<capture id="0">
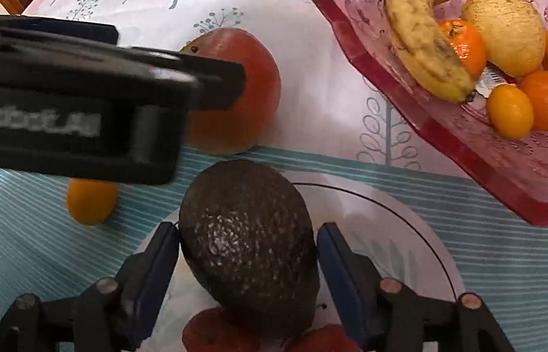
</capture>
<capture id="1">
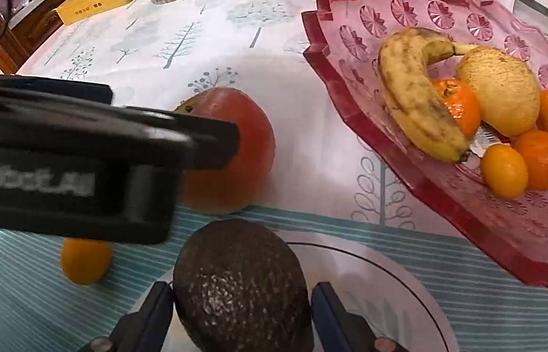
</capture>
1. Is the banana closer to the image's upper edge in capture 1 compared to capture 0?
no
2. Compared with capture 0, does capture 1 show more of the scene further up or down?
up
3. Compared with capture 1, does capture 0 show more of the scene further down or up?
down
